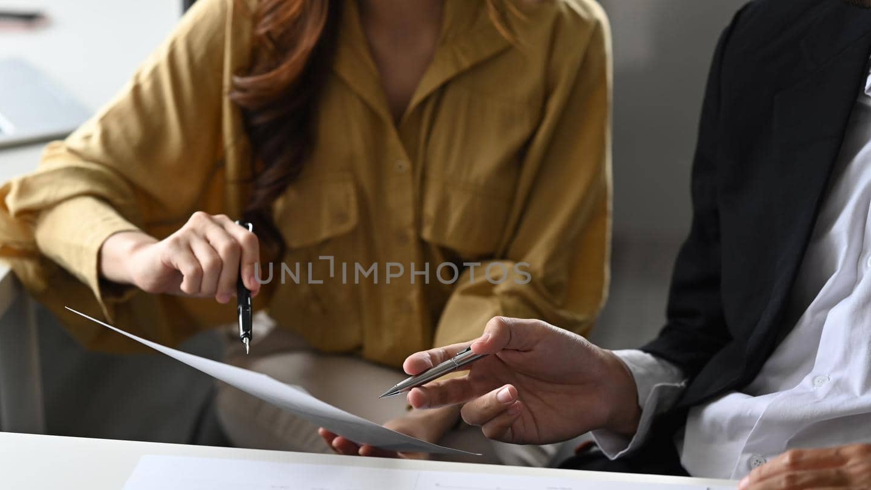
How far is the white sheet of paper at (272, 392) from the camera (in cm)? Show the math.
Opposite edges: (66, 308), (467, 455)
Real size: about 40.6 cm
Apparent size = sqrt((467 - 66)^2 + (455 - 308)^2) = 427 px
Focal length: about 2120 px
Depth = focal length * real size / apparent size = 2120 * 40.6 / 427 = 201.6 cm
